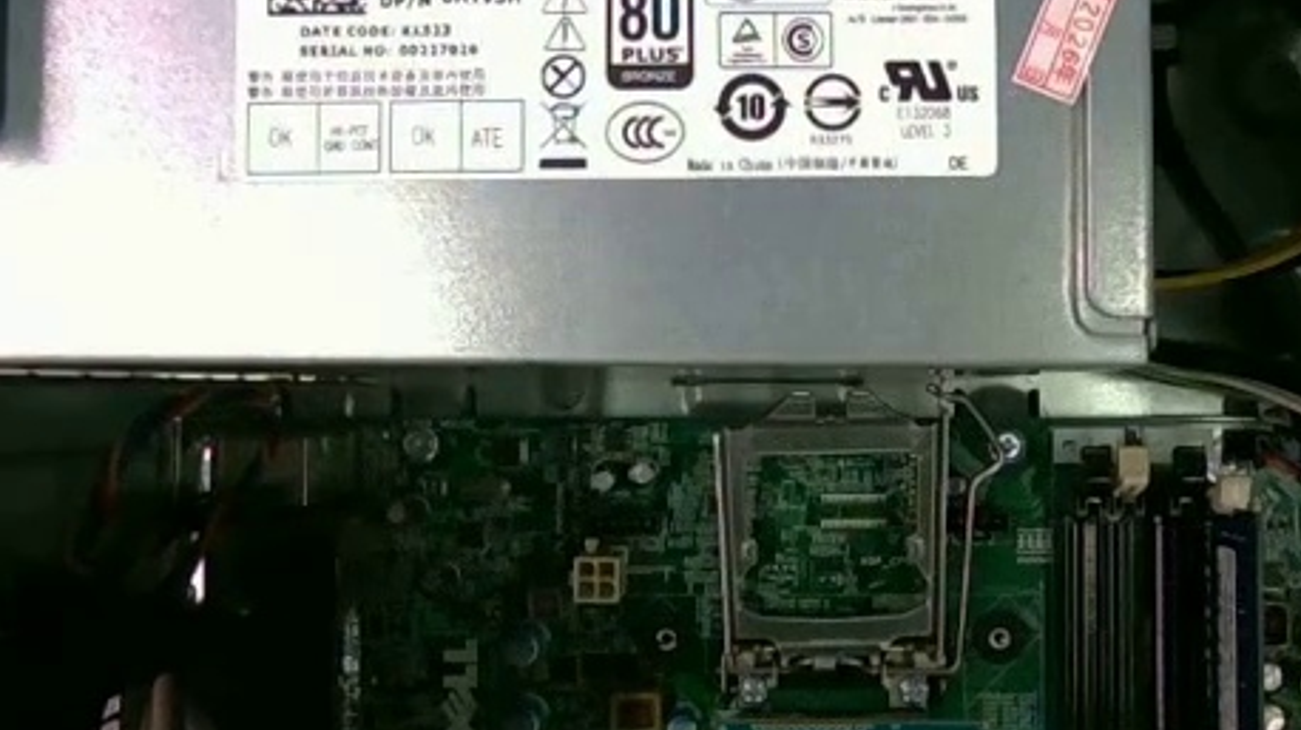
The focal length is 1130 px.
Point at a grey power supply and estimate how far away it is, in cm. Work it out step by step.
Location: (478, 12)
Edges: (9, 15), (1146, 15)
Apparent size = 1146 - 9 = 1137 px
True size ≈ 11.6 cm
Depth = focal length × true size / apparent size = 1130 × 11.6 / 1137 = 11.5 cm
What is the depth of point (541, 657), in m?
0.25
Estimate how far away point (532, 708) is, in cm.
25.2
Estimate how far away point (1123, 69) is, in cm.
11.5
